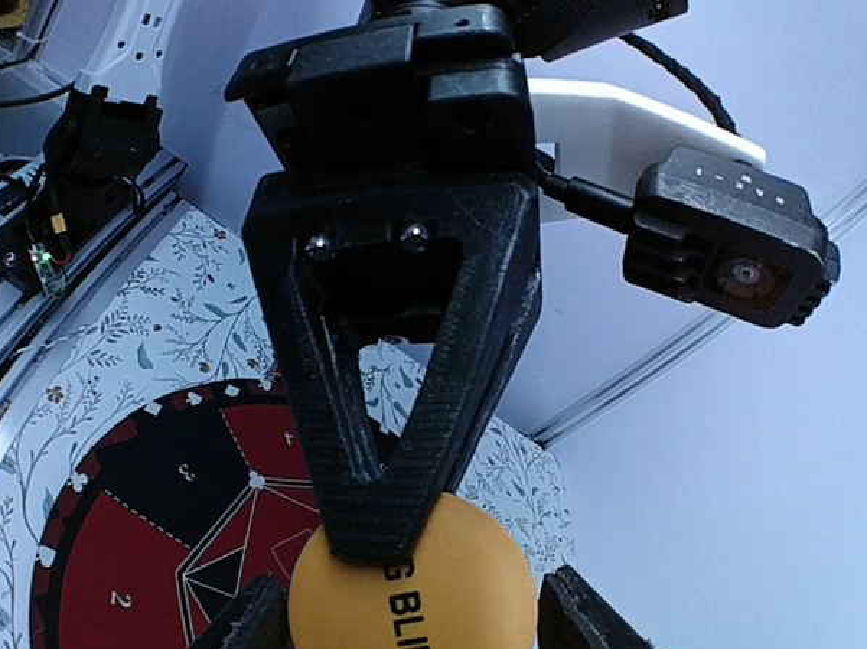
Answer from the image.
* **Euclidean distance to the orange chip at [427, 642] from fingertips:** 1.7 cm
